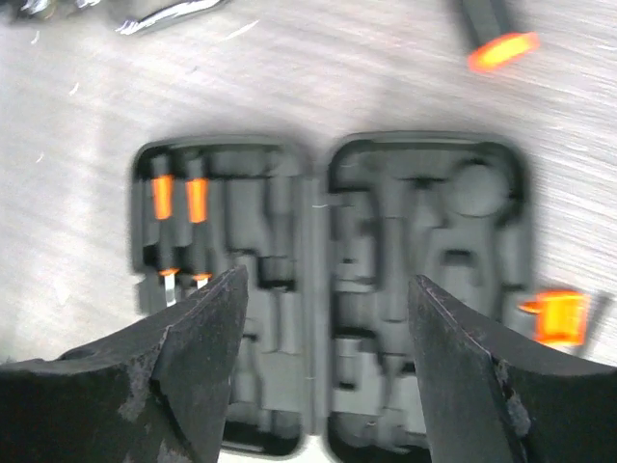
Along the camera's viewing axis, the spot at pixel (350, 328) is 0.318m out.
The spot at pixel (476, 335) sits 0.085m from the camera.
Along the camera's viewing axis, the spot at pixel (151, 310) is 0.353m out.
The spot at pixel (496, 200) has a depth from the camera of 0.268m.
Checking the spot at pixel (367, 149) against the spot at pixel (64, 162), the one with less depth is the spot at pixel (367, 149).
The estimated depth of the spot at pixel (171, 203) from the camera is 0.332m.
